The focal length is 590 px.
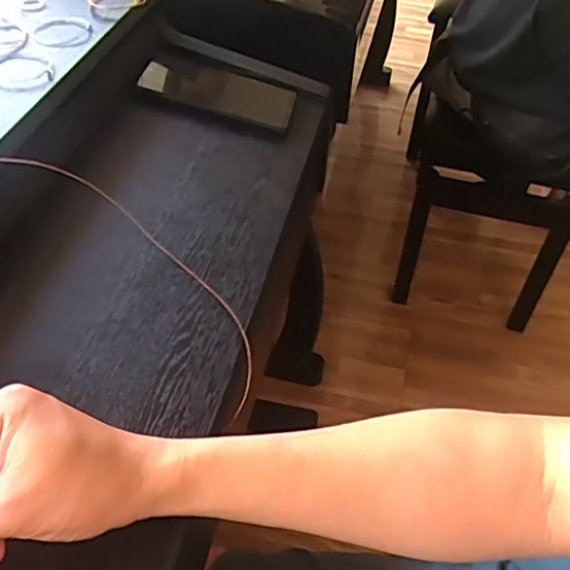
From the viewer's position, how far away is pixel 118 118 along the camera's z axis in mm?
557

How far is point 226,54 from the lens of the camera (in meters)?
0.677

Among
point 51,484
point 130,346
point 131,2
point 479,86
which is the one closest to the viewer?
point 51,484

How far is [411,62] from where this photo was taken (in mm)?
2734

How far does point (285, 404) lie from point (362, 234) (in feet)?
2.331

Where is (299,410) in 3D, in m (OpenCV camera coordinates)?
(0.032, 0.264, 1.249)

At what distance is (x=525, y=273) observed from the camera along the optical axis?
1.660 m

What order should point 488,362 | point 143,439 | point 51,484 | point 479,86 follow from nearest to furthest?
point 51,484
point 143,439
point 479,86
point 488,362

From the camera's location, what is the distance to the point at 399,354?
1.412 metres

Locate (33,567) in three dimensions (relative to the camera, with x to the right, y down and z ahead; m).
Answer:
(-0.129, 0.145, 0.306)

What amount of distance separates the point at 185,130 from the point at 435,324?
1.084m

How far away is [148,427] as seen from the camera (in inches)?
14.70

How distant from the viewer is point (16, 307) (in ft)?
1.334

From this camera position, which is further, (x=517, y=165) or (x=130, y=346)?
(x=517, y=165)

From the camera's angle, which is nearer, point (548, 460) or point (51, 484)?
point (51, 484)

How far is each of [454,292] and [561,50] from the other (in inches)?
31.97

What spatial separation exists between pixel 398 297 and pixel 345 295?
0.478 feet

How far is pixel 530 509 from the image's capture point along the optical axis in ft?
1.111

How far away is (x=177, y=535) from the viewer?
1.089ft

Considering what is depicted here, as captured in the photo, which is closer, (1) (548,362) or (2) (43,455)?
(2) (43,455)

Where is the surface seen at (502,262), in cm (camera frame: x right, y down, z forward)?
(63.2, -6.5, 170.6)

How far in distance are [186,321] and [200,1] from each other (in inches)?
20.44

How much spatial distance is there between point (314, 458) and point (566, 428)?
0.507 ft
